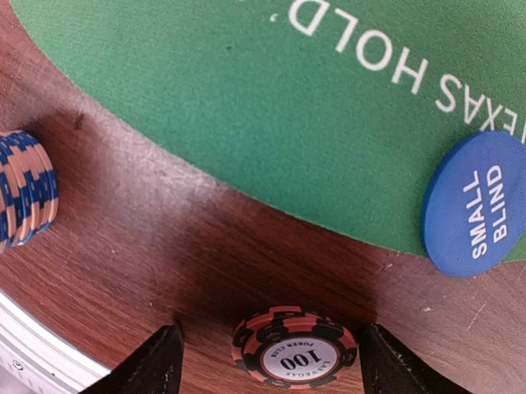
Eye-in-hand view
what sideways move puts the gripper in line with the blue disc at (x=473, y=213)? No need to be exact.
right by 0.06 m
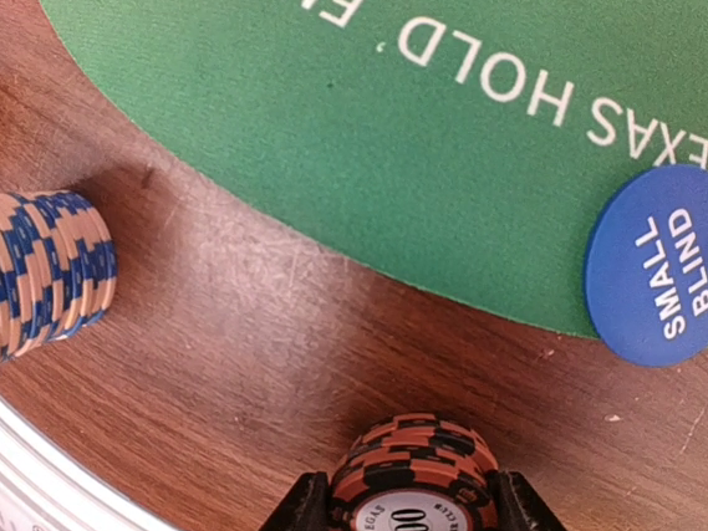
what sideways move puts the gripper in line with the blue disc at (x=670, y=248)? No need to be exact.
right by 0.06 m
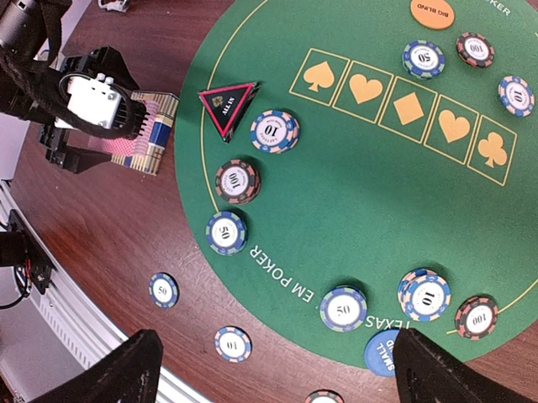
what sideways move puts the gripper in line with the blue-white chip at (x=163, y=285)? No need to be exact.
left by 0.12 m
